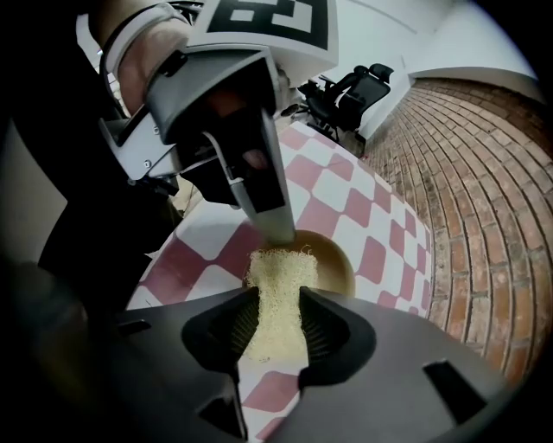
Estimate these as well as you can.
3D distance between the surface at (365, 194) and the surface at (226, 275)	32.6 cm
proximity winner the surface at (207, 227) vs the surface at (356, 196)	the surface at (207, 227)
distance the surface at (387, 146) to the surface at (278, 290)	170.6 cm
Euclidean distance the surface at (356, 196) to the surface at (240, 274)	27.5 cm
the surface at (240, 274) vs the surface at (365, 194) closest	the surface at (240, 274)
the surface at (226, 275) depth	15.8 cm
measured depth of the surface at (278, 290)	10.6 cm
